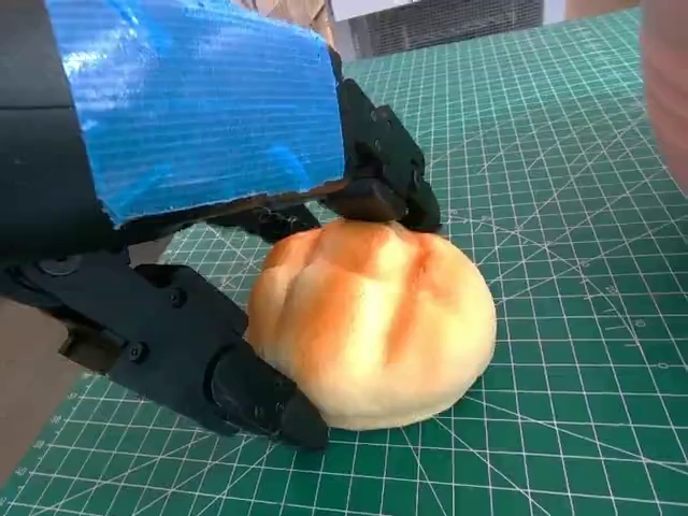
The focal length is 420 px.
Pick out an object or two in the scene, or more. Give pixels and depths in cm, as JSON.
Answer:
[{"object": "round pale-orange bread bun", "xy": [371, 324], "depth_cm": 11.0}]

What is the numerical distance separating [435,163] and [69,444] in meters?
0.21

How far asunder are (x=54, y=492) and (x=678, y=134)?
220 mm

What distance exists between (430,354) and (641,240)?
110 mm

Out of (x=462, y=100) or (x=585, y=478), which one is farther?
(x=462, y=100)

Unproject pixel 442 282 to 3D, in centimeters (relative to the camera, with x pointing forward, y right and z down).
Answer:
(12.0, 2.8, 0.6)

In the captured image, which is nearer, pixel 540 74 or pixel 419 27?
pixel 540 74

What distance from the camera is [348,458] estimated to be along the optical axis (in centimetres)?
12.5

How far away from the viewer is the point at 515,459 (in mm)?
114

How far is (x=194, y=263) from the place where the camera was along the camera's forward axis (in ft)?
0.71

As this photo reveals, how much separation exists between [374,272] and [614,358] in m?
0.08

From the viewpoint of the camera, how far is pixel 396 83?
0.34 metres

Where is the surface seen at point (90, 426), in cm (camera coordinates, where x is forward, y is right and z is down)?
(15.5, -9.4, 6.2)

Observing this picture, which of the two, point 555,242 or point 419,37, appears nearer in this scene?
point 555,242

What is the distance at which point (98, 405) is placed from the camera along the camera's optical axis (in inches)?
6.37

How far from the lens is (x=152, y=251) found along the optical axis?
0.23m

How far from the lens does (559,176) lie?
0.20 meters

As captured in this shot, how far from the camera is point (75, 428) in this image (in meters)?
0.16
